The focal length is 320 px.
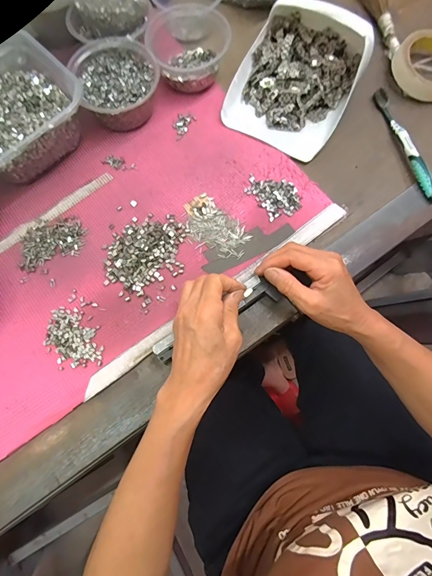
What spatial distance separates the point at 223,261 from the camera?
1.320 feet

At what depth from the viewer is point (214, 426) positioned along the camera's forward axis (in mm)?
562

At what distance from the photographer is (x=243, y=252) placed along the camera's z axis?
405 mm

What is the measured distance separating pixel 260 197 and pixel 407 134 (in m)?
0.217

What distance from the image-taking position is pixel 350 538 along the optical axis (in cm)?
26.3

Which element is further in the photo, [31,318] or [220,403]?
[220,403]

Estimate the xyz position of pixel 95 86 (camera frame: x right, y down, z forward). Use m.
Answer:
(-0.160, -0.267, 0.428)

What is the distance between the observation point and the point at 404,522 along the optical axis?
0.864 feet

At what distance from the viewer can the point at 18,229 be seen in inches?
16.46

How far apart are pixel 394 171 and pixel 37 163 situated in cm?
47.4

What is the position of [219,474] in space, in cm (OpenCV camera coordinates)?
(0.5, 30.4, 52.2)

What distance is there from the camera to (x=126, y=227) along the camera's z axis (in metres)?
0.415

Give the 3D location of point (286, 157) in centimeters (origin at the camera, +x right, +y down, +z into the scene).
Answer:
(9.5, -17.7, 44.4)

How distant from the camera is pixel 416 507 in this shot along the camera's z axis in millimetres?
272

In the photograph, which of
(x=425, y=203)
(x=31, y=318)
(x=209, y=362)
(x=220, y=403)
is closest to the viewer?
(x=209, y=362)

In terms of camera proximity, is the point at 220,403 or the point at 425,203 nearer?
the point at 425,203

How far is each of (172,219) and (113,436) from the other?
0.883ft

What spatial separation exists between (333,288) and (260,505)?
0.295 meters

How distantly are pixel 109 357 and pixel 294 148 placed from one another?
1.201 ft

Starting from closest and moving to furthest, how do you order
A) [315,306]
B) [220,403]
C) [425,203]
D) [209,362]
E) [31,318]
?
[209,362] → [315,306] → [31,318] → [425,203] → [220,403]

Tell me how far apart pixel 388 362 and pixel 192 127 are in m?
0.392

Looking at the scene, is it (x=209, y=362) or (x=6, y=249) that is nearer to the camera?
(x=209, y=362)

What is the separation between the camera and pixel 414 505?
27.4 cm
